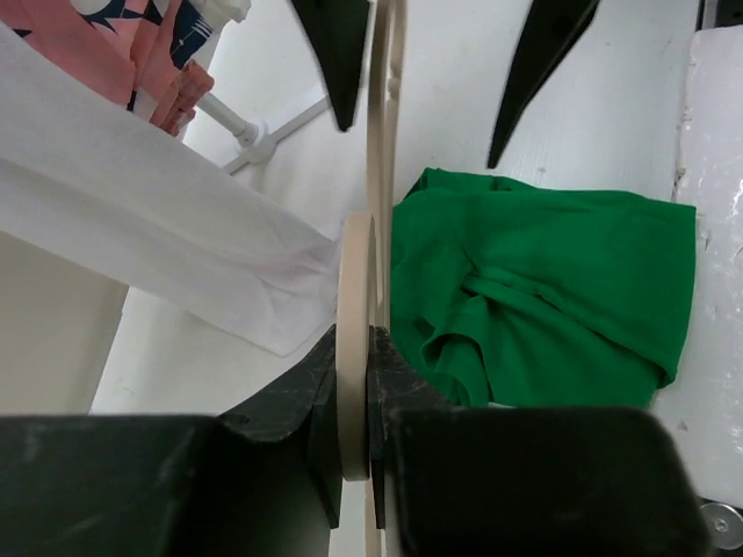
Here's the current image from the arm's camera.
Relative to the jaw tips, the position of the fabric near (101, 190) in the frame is higher.
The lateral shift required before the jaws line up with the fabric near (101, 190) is 215 millimeters left.
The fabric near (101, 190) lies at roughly 365 millimeters from the camera.
